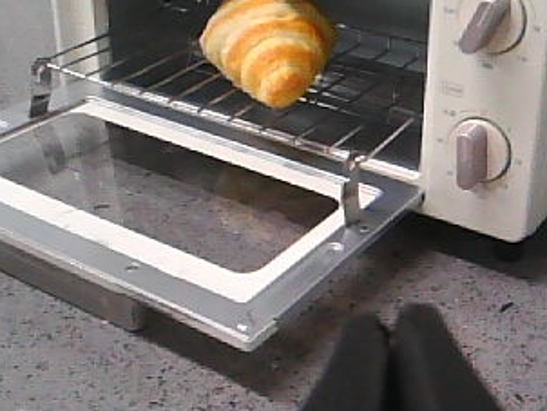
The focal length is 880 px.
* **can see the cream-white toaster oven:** Yes
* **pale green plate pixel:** No pale green plate visible
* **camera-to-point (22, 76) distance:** 785 mm
